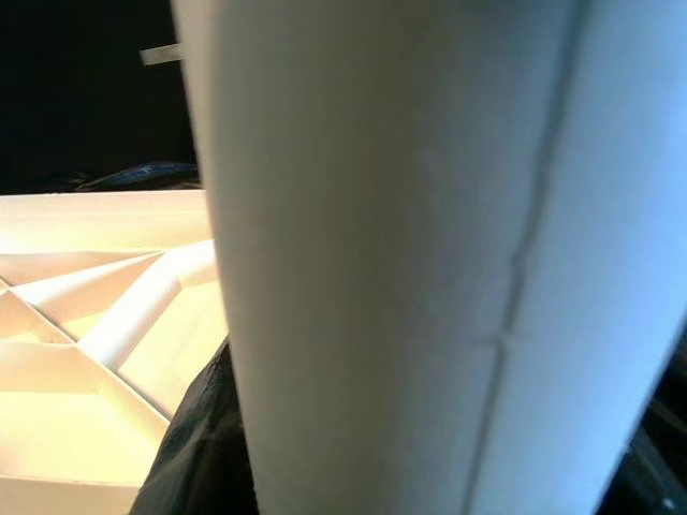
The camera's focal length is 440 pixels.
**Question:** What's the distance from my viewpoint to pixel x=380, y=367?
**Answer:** 5.5 cm.

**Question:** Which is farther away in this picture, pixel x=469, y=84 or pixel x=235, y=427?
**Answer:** Pixel x=235, y=427.

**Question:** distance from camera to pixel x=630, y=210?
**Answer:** 4.8 cm.

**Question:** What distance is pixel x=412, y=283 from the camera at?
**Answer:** 5.0 cm.

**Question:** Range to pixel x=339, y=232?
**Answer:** 5.0 cm.

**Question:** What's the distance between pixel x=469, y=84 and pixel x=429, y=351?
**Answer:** 3.1 cm.

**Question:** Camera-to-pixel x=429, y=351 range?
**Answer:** 5.4 cm.

